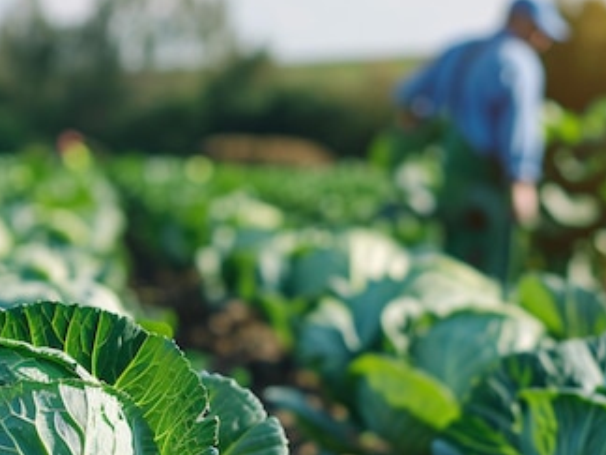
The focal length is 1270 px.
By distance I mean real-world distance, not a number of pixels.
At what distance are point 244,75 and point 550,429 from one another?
61407mm

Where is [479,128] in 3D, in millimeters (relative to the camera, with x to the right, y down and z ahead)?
(1117, -626, 8048)

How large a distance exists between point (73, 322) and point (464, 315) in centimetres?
224

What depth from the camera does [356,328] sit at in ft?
14.3

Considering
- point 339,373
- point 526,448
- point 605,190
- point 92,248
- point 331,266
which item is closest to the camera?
point 526,448

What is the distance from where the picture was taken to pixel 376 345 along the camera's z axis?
4.26 metres

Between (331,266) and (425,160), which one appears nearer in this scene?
(331,266)

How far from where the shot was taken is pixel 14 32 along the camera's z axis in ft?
244

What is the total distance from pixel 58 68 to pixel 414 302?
228ft

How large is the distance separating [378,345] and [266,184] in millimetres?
17989

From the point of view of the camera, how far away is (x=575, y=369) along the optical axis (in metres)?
2.77

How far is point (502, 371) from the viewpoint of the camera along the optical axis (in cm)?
282

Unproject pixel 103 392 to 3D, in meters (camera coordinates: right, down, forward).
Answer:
(-0.25, 0.21, 1.59)

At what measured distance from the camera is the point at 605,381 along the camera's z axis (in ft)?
8.89

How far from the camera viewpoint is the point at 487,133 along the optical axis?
802 centimetres

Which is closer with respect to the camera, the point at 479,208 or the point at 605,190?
the point at 479,208

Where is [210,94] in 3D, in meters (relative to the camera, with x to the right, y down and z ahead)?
(-4.52, -6.49, 62.70)

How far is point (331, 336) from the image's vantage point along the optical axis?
4.29 meters

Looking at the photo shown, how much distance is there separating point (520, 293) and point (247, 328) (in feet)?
13.7

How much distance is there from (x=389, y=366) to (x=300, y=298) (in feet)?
6.11

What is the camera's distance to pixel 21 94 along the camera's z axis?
70388mm

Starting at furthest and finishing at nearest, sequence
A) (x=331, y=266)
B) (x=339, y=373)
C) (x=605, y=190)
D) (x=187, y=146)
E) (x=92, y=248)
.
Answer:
(x=187, y=146)
(x=605, y=190)
(x=92, y=248)
(x=331, y=266)
(x=339, y=373)

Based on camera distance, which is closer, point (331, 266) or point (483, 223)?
point (331, 266)
